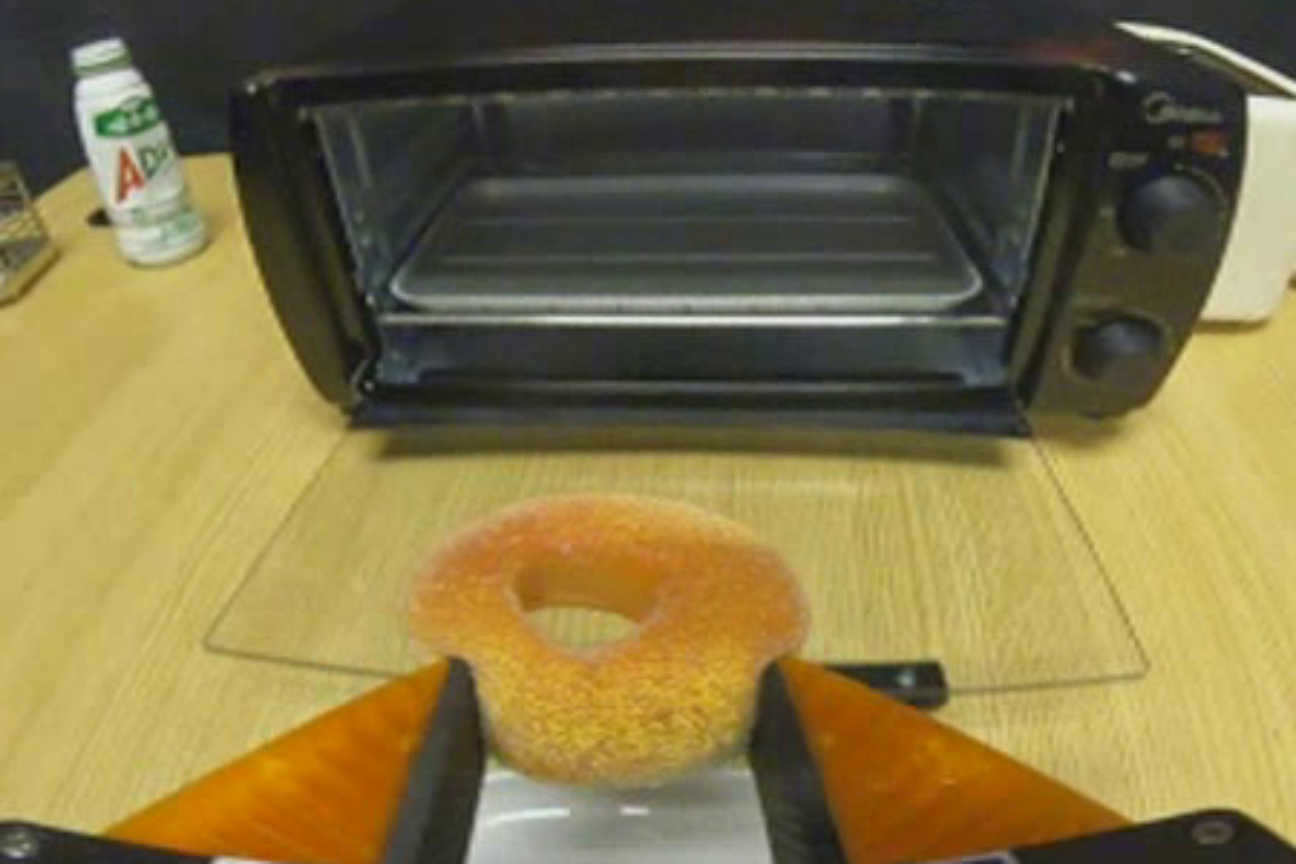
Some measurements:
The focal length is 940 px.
**Question:** Suppose you skip the small bottle at (125, 136) except when it is farther from the camera than the doughnut at (626, 712). Do you skip the small bottle at (125, 136)?
**Answer:** no

**Question:** Would the doughnut at (626, 712) have to move leftward in the image to sit directly above or below the small bottle at (125, 136)?
**Answer:** yes

**Question:** Swiping on a touchscreen showing this image from the doughnut at (626, 712) straight over to the small bottle at (125, 136), would the swipe go left or right?
**Answer:** left

